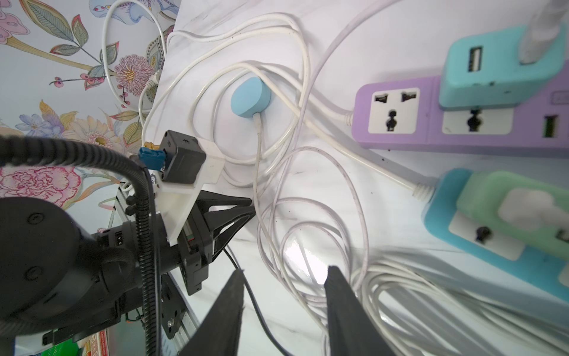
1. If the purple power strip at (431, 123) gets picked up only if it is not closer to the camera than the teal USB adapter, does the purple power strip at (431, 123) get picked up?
Yes
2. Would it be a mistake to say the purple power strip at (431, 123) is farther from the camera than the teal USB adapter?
No
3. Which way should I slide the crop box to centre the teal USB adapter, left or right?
Right
